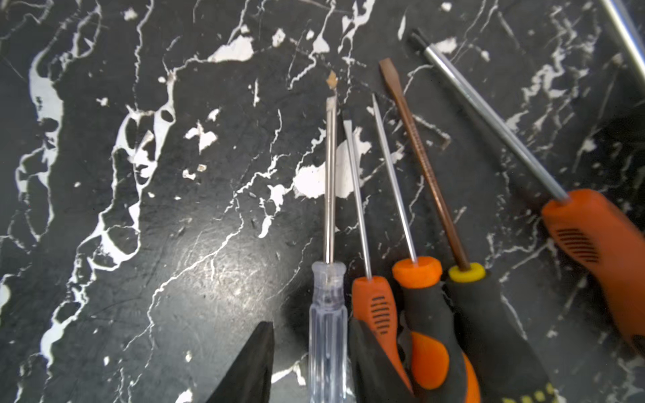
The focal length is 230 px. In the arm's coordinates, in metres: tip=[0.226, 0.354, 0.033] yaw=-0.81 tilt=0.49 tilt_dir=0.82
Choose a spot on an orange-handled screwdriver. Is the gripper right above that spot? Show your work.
Orange-handled screwdriver: pixel (375, 303)
Going straight down, the gripper lands at: (315, 319)
Offset right in the image ≈ 0.026 m
Offset up in the image ≈ 0.011 m
Image right, in the arm's axes = (cos(yaw), sin(yaw)) = (cos(-0.81), sin(-0.81)) = (0.689, -0.724)
Image up, in the arm's axes = (-sin(yaw), cos(yaw)) = (0.724, 0.689)
Move = offset right × image right + offset up × image up = 0.026 × (0.689, -0.724) + 0.011 × (0.724, 0.689) = (0.026, -0.011) m
New position = tip + move = (0.226, 0.354) + (0.026, -0.011) = (0.252, 0.343) m
Distance to move = √(0.026² + (-0.011)²) = 0.028 m
Lined up (within 0.02 m)? 0.028 ≥ 0.02, so no
